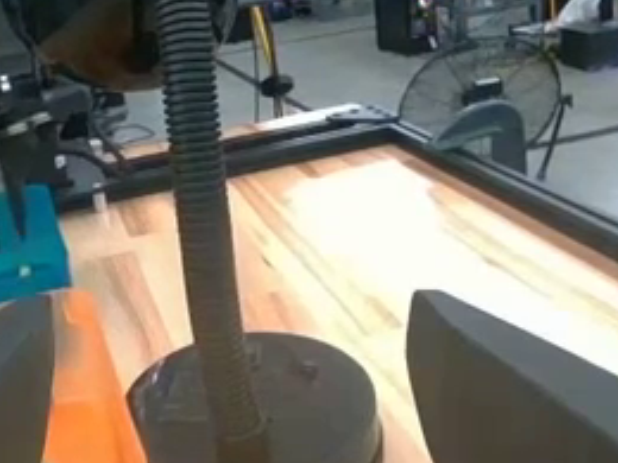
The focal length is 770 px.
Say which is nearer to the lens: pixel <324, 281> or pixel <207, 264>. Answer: Pixel <207, 264>
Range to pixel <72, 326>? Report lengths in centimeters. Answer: 42.5 cm
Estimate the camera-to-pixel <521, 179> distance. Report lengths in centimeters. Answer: 68.2 cm
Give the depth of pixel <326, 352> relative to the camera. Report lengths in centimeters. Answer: 41.4 cm
